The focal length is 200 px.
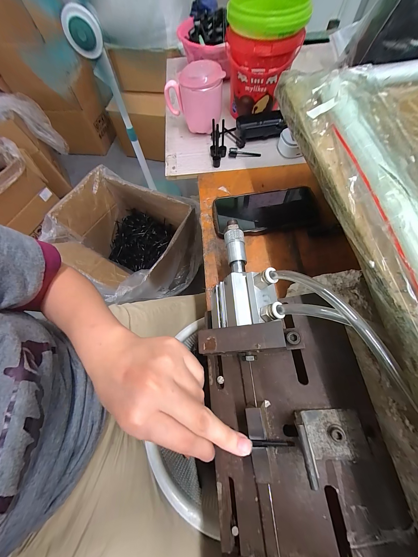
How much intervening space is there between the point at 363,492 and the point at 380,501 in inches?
0.41

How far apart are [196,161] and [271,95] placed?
18.5cm

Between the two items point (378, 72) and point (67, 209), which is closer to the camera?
point (378, 72)

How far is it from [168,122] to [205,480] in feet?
2.519

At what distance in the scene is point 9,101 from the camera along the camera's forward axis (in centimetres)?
107.0

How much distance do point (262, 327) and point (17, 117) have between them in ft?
5.594

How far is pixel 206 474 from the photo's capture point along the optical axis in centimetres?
39.5

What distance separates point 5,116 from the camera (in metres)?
1.082

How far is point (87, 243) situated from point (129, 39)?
1225 millimetres

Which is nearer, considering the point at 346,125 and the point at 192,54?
the point at 346,125

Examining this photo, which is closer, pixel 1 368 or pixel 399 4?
pixel 1 368

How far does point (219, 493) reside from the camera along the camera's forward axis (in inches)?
7.22

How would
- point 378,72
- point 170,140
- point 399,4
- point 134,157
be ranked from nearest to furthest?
point 378,72 < point 399,4 < point 170,140 < point 134,157

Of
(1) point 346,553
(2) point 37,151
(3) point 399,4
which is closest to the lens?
(1) point 346,553

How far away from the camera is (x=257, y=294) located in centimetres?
18.2

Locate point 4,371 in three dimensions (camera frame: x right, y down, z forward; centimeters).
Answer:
(-18.0, 8.2, 17.3)

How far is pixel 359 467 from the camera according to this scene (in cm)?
15.6

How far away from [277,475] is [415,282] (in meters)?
0.190

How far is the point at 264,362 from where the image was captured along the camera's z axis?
0.685ft

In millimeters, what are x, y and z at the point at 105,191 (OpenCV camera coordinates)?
(-454, -384, 867)

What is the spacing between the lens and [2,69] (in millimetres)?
1161

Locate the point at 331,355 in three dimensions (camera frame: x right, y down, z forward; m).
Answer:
(0.119, 0.076, 0.192)

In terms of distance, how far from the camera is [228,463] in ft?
0.619
